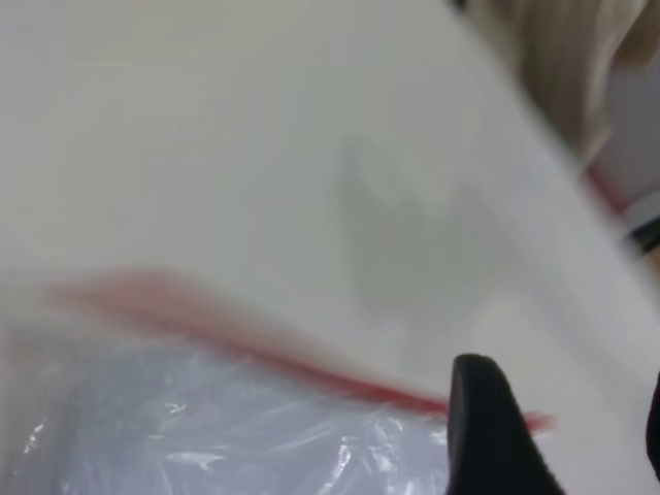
Prompt: How far back from the lens is pixel (588, 285) in mm? Number only.
Response: 567

Prompt: How far back from the lens is pixel (504, 203) in mm? Number only.
Response: 533

Prompt: How far back from the lens is pixel (342, 170) in mm? Number only.
Response: 396

Prompt: How far back from the lens is pixel (8, 186) in mm? Number only.
Response: 243

